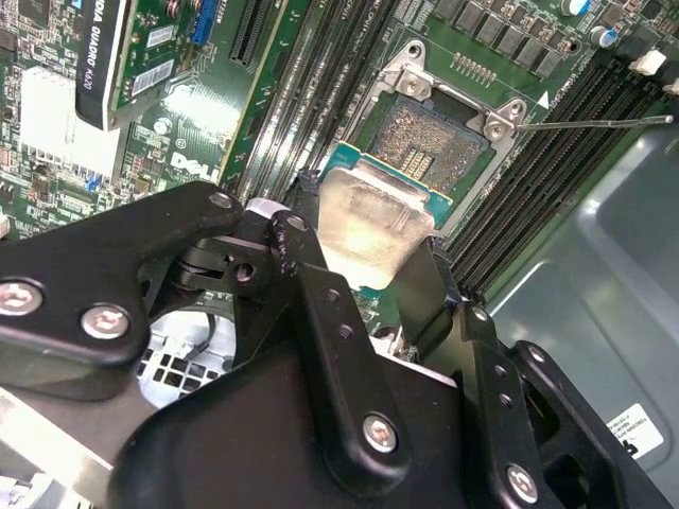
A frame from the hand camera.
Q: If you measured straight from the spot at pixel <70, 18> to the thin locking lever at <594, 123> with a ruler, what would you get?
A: Around 24.0 centimetres.
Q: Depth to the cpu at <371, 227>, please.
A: Around 14.7 centimetres.
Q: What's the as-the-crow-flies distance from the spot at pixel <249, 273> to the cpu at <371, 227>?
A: Around 5.4 centimetres.
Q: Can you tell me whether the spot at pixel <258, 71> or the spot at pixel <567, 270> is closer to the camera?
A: The spot at pixel <258, 71>.
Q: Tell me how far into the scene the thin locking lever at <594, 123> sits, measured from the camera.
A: Around 19.6 centimetres.
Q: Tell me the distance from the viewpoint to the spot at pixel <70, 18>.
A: Around 17.9 centimetres.
